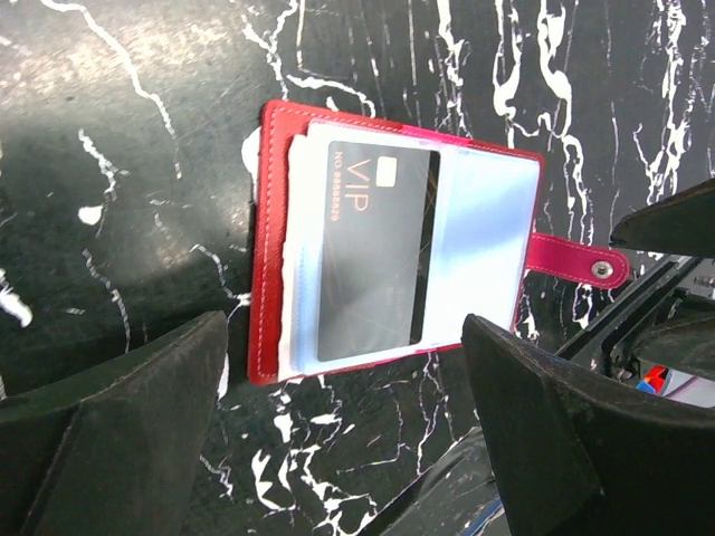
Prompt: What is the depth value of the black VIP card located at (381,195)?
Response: That's 0.172 meters.

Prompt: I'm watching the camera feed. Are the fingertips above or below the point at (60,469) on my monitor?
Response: In the picture, the fingertips are above the point at (60,469).

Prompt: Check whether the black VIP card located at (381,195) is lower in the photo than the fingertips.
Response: No.

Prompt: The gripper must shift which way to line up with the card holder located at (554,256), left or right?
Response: My answer: right.

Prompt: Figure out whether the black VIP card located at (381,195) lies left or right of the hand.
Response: Right, I think.

